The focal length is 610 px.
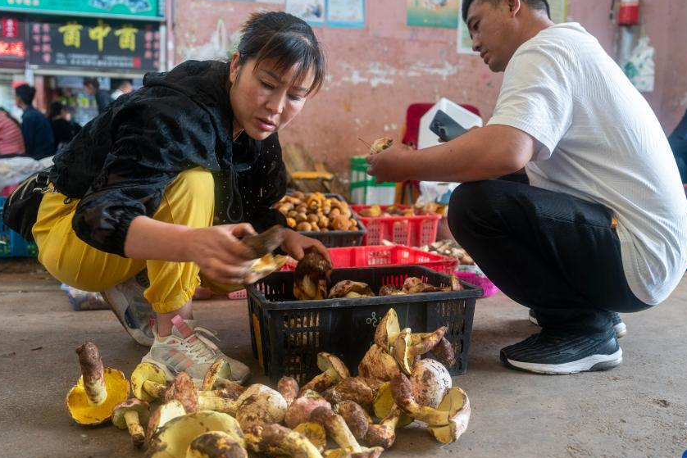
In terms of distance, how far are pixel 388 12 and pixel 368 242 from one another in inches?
136

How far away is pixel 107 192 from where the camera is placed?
1.54 metres

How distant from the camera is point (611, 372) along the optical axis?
83.1 inches

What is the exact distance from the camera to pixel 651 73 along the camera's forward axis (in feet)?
22.1

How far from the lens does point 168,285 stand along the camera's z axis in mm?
1856

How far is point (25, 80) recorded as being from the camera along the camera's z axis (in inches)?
248

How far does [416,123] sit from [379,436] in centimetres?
464

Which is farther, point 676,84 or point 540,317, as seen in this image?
point 676,84

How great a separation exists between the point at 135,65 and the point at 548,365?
18.1ft

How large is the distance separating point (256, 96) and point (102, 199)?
1.65 ft

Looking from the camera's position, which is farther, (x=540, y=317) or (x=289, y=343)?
(x=540, y=317)

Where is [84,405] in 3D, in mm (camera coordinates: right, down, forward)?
(-690, 470, 1611)

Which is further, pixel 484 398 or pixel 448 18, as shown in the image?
pixel 448 18

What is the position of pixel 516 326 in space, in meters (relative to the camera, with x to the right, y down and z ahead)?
(0.75, 0.43, 2.68)

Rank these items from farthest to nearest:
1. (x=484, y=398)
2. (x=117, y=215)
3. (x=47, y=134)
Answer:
(x=47, y=134) > (x=484, y=398) > (x=117, y=215)

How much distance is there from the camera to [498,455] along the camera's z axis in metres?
1.49

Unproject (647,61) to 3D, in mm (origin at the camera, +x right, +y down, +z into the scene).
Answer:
(3306, -1821, 6759)

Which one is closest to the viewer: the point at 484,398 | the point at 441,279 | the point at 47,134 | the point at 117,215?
the point at 117,215

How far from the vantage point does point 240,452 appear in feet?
3.84

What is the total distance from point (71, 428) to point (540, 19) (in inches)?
78.1

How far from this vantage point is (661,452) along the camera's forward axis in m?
1.52

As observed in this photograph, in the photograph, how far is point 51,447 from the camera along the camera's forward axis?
148 cm

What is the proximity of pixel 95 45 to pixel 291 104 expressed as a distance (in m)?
5.24
